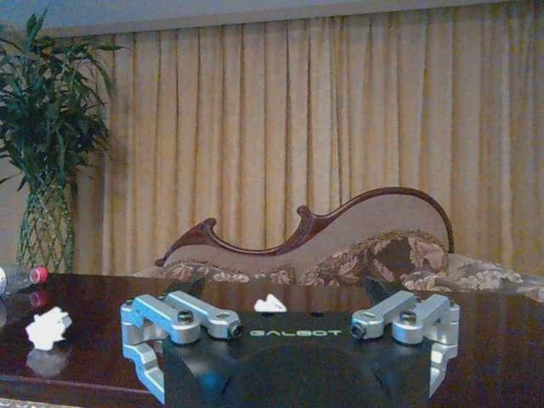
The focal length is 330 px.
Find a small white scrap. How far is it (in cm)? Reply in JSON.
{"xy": [48, 327], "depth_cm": 42.8}
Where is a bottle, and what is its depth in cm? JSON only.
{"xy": [15, 276], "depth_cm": 66.1}
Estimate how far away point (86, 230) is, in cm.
270.6
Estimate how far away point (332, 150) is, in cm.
237.2
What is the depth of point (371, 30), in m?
2.387
